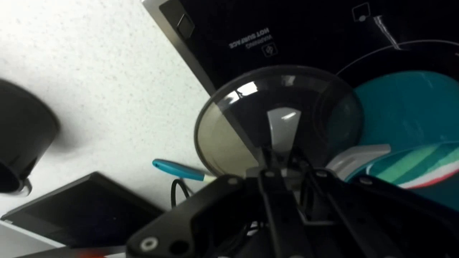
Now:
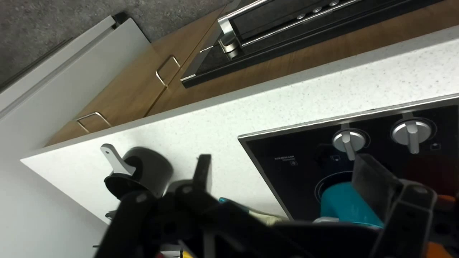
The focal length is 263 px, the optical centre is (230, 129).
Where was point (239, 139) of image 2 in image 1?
[145, 3]
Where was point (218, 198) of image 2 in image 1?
[152, 163]
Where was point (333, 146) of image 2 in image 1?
out of view
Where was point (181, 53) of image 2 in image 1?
out of view
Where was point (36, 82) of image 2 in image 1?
out of view
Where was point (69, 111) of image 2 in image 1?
out of view
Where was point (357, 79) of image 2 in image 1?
out of view
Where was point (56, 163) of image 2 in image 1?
out of view
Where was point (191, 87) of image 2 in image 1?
out of view
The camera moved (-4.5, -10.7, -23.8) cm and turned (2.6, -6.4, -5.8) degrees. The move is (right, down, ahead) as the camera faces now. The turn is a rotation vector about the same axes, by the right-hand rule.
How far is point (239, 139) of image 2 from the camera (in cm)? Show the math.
Match in image 1: (145, 3)
Lens distortion: small
Corrected for the turn = (145, 3) rotated by (-2.6, 6.4, 5.8) degrees = (190, 14)
Disparity in y = 14 - 139 = -125 px
Pixels from centre = 14 - 129 = -115 px
Depth = (focal length * move down - pixels from centre * move ahead) / disparity = (263 * (-10.7) - (-115) * (-23.8)) / (-125) = (-2814.1 - 2737) / (-125) = -5551.1 / (-125) = 44.4 cm
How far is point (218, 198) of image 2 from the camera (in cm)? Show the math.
Match in image 1: (152, 163)
Lens distortion: small
Corrected for the turn = (152, 163) rotated by (-2.6, 6.4, 5.8) degrees = (179, 168)
Disparity in x = 179 - 218 = -39 px
Pixels from centre = 179 - 230 = -51 px
Depth = (focal length * move right - pixels from centre * move ahead) / disparity = (263 * (-4.5) - (-51) * (-23.8)) / (-39) = (-1183.5 - 1213.8) / (-39) = -2397.3 / (-39) = 61.5 cm
